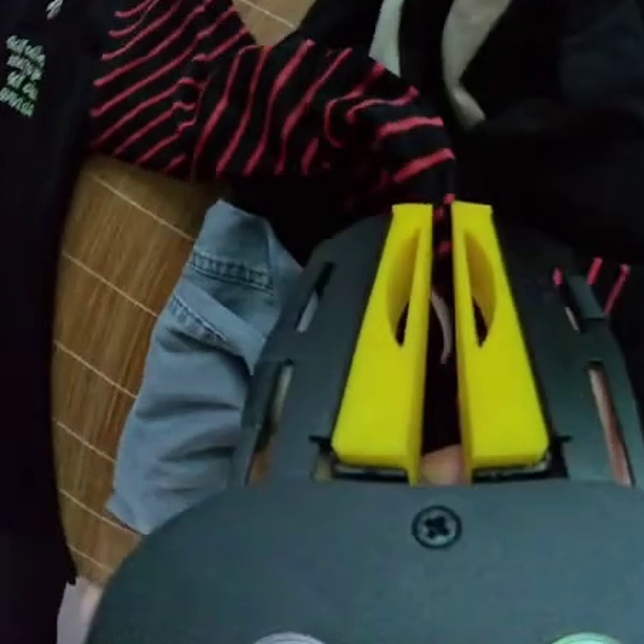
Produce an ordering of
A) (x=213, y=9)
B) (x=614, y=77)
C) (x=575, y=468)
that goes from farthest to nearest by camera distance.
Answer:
1. (x=213, y=9)
2. (x=614, y=77)
3. (x=575, y=468)

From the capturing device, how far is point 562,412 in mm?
61

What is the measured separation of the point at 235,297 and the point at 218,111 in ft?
0.346

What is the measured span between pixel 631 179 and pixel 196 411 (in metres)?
0.267

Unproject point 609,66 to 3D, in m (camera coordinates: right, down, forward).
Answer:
(0.137, -0.124, 0.132)

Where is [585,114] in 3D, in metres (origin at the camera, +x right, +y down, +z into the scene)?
(0.117, -0.092, 0.136)

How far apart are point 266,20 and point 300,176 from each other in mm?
133

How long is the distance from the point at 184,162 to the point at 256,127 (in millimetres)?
62

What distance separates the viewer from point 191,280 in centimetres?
23.2

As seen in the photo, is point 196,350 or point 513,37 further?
point 196,350

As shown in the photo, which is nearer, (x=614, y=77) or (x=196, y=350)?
(x=614, y=77)

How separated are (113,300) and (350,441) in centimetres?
25.3

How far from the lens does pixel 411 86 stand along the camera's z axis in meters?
0.168

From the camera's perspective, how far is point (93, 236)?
264mm

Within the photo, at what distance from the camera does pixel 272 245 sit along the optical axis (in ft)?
0.741

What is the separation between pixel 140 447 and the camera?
0.255 m

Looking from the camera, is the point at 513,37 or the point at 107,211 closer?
the point at 513,37

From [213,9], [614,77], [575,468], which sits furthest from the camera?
[213,9]

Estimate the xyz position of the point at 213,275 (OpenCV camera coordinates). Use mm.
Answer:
(-63, -25, 231)

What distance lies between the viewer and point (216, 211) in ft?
0.733

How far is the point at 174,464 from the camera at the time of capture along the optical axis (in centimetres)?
25.1

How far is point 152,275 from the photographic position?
265 mm
